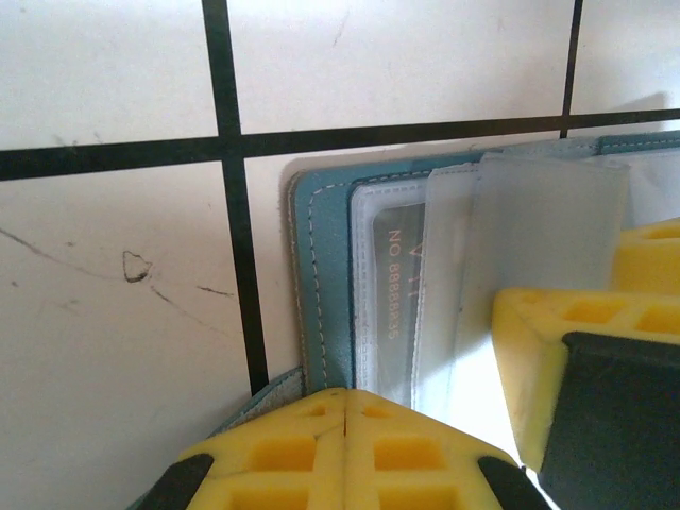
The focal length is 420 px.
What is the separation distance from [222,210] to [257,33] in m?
0.03

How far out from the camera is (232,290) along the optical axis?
7.8 centimetres

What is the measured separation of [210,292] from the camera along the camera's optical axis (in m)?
0.07

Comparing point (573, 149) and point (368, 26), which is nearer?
point (368, 26)

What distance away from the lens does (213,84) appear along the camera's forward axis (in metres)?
0.07

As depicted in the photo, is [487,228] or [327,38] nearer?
[327,38]

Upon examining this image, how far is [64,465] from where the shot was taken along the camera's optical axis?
0.07 m

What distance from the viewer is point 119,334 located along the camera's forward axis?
6.9cm

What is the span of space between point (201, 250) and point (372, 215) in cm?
3.4

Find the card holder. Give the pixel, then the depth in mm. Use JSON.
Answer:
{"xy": [322, 271], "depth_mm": 84}

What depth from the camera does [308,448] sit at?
69 mm

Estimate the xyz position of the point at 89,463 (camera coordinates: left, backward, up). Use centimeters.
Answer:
(4.2, -7.1, -3.5)

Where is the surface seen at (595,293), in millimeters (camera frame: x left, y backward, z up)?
(-55, -88, -8)

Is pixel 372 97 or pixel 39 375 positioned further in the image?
pixel 372 97

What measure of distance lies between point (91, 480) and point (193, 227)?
4.7cm

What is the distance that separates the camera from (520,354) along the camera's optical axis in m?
0.09

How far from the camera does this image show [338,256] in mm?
84
